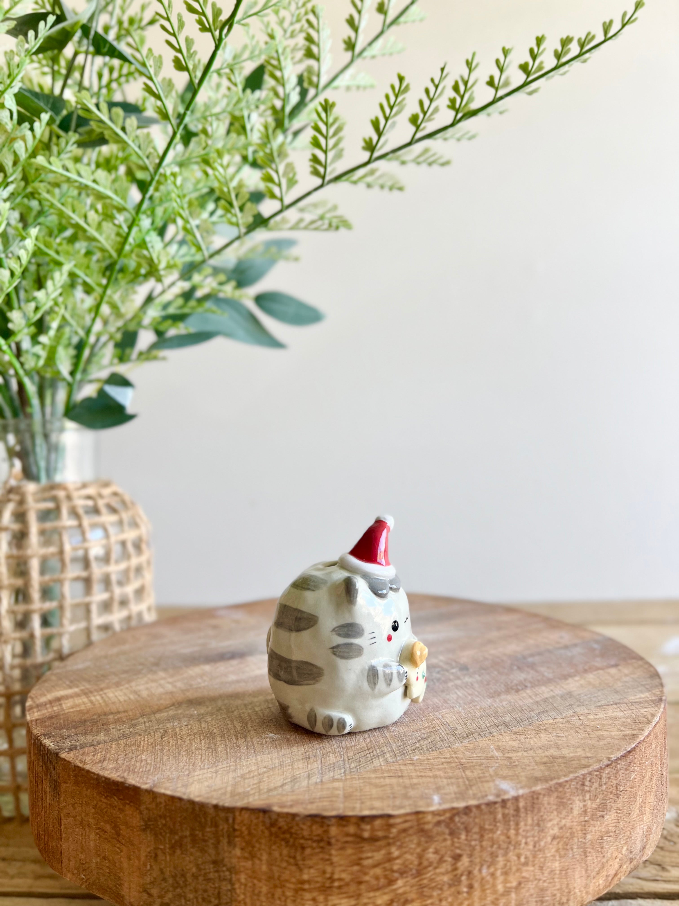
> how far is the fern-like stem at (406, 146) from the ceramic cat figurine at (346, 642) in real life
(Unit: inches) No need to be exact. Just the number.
8
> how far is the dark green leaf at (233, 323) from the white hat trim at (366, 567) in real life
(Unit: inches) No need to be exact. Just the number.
8
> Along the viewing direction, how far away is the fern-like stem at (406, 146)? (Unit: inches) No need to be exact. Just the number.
20
